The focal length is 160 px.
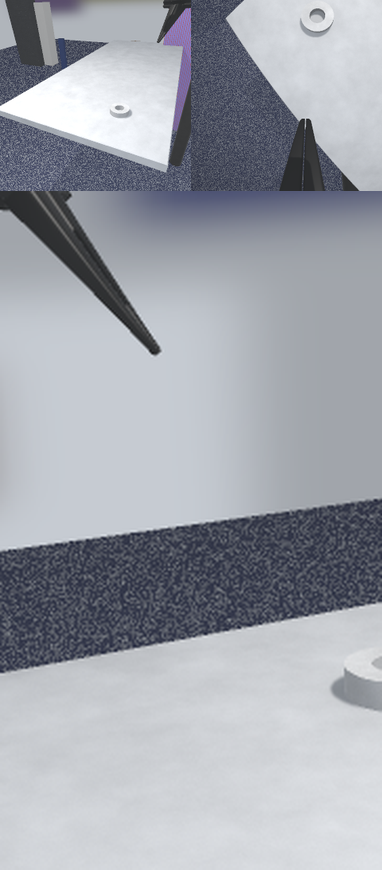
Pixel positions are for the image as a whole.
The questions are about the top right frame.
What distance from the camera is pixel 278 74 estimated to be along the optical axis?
0.359 metres

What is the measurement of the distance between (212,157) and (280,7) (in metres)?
1.778

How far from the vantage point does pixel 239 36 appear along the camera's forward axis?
0.364 m

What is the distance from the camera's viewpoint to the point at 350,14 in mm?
292

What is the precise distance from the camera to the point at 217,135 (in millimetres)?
1521

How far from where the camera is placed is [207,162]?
1.675m

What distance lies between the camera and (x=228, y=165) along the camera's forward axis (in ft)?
5.193

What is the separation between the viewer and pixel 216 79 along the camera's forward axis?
4.541 ft

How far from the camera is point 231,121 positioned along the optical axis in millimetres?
1432

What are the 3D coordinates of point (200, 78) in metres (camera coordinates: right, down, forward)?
(-0.843, -0.155, 1.435)

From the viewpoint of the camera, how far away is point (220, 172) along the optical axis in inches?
64.99

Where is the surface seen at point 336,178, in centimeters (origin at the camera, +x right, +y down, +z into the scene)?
(42.6, 76.7, 130.0)

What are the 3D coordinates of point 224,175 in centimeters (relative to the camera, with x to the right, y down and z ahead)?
(-75.1, 90.2, 164.6)
